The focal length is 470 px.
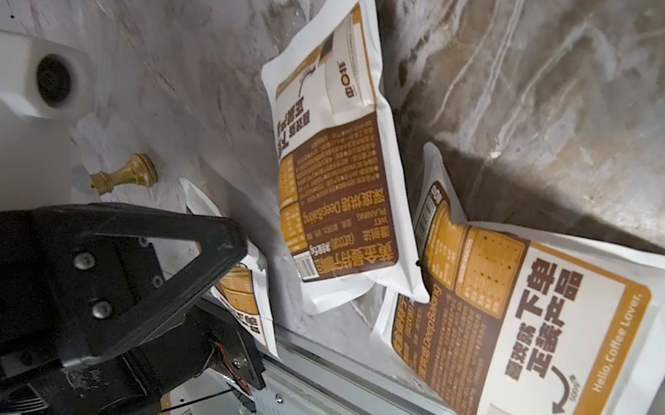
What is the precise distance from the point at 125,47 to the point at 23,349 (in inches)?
9.66

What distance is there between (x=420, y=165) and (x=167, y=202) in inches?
13.51

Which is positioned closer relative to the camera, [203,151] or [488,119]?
[488,119]

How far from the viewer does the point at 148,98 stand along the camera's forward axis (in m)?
0.420

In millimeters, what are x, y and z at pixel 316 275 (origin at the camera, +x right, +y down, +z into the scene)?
(-6, 29, 220)

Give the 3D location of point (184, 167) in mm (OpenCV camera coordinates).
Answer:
(-108, -27, 416)

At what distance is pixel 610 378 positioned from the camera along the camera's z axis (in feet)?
0.429

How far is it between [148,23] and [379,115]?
238 millimetres

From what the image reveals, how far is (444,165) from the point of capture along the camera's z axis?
0.578ft

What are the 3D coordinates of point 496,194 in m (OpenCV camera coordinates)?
(0.060, -0.005, 0.166)

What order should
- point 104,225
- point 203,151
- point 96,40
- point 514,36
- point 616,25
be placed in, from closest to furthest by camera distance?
point 616,25, point 514,36, point 104,225, point 203,151, point 96,40

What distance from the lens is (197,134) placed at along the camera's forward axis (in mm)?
372

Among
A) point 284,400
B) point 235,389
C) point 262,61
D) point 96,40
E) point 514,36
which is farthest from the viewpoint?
point 235,389

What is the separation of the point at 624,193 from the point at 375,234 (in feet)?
0.303

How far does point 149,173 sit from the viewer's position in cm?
47.7

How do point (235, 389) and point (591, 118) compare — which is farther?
point (235, 389)

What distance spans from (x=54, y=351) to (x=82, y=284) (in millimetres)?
31

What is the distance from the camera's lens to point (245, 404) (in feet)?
1.811

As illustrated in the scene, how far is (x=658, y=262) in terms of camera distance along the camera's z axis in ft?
0.397

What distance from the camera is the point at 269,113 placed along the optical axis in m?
0.280

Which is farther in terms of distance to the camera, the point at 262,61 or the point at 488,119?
the point at 262,61

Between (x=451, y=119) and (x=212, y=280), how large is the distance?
0.480 feet

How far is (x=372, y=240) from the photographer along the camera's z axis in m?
0.186
